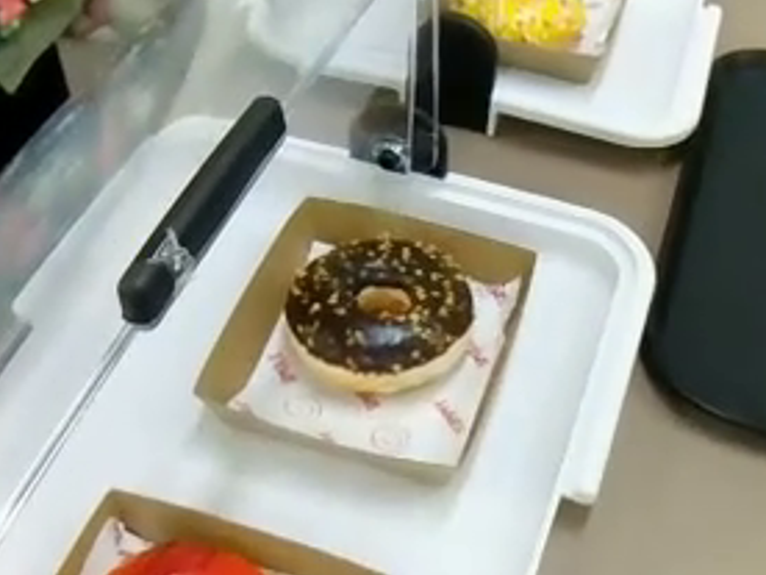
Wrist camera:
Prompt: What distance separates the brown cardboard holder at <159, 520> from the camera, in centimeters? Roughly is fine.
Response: 42 cm

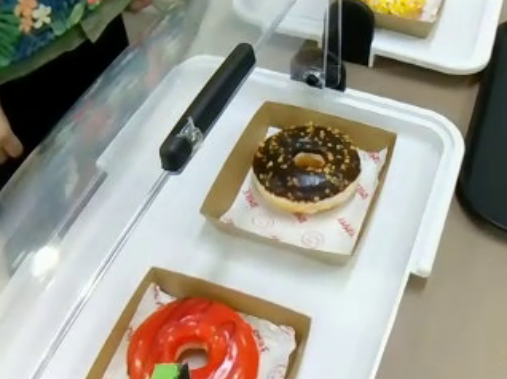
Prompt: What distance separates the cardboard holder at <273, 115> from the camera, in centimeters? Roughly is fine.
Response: 54 cm

